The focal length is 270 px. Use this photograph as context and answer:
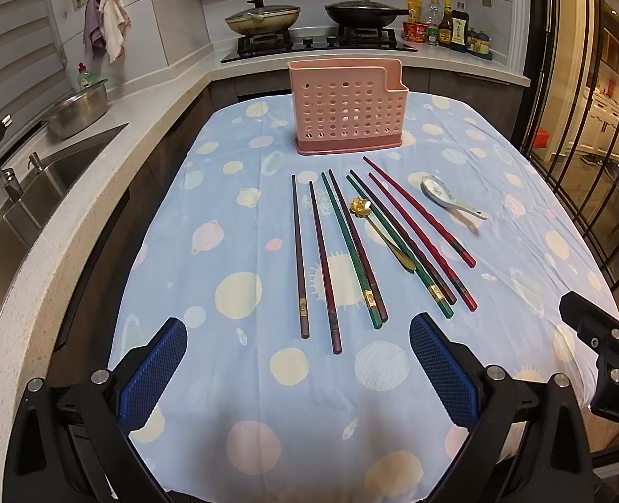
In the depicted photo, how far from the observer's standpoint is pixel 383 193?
35.7cm

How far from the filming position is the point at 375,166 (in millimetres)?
391

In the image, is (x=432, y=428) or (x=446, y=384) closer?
(x=446, y=384)

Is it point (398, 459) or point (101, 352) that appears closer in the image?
point (398, 459)

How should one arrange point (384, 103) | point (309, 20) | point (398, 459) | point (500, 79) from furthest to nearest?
point (309, 20), point (500, 79), point (384, 103), point (398, 459)

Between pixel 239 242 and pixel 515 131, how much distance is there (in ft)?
4.48

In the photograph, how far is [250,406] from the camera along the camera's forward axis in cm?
20.1

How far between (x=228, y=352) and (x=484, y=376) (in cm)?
21.8

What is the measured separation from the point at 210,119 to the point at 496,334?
26.42 inches

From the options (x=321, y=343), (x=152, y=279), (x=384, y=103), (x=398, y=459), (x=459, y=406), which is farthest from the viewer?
(x=384, y=103)

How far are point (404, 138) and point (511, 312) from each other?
353 mm

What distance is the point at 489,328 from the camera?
22.6 cm

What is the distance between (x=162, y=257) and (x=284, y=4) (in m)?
1.39

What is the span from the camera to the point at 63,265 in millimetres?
236

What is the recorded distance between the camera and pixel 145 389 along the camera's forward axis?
6.9cm

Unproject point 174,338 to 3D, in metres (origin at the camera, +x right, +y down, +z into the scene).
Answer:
(-0.053, 0.035, 0.094)

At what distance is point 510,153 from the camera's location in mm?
424

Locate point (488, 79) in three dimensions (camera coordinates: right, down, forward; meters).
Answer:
(0.728, -0.667, 0.755)

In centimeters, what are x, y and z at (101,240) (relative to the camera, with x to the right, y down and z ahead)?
(-30.8, -1.2, 32.1)

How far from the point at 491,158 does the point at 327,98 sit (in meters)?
0.33

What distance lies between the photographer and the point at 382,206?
337 millimetres

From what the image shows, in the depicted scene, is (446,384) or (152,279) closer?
(446,384)

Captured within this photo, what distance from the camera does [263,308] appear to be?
261 mm
